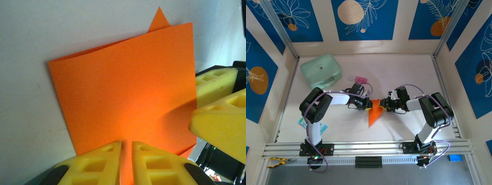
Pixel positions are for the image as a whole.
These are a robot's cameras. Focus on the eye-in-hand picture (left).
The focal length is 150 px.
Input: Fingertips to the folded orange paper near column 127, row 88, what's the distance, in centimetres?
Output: That's about 3.9 cm.
